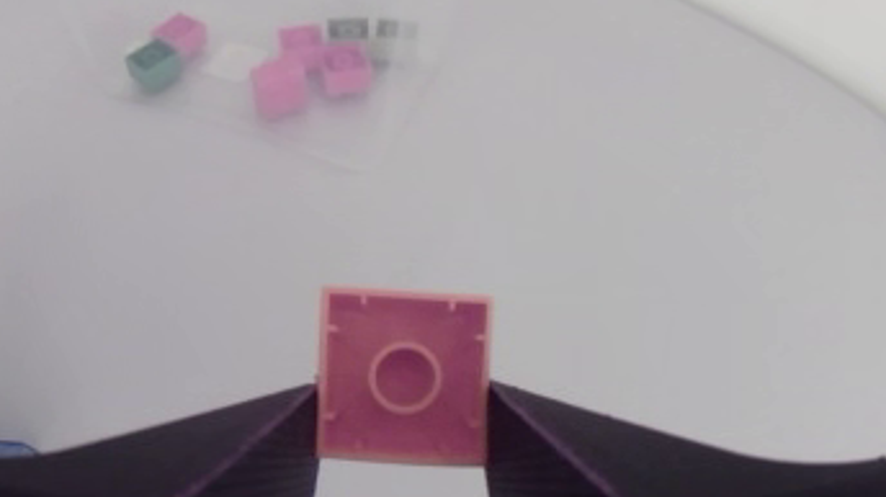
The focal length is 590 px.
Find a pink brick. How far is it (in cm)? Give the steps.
Position in the image: (400, 338)
Edges: (400, 463), (407, 295)
Apparent size = sqrt((407 - 400)^2 + (463 - 295)^2) = 168 px
Physical size ≈ 3.0 cm
Depth = focal length * physical size / apparent size = 590 * 3.0 / 168 = 10.5 cm
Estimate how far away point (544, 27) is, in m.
0.467
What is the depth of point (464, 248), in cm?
33.1
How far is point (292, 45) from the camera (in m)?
0.288
